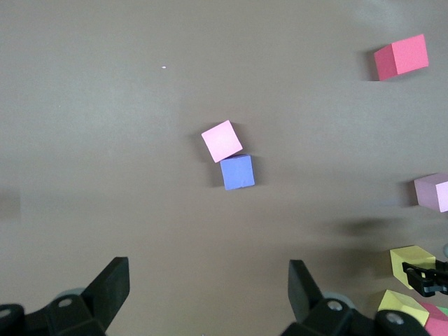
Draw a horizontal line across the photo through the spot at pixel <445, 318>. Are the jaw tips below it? No.
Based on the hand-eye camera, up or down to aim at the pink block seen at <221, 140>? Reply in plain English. That's a move up.
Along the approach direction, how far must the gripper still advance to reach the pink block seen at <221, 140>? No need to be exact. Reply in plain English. 36 cm along the approach axis.
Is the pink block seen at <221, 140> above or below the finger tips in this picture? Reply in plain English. The pink block seen at <221, 140> appears above the finger tips in the picture.
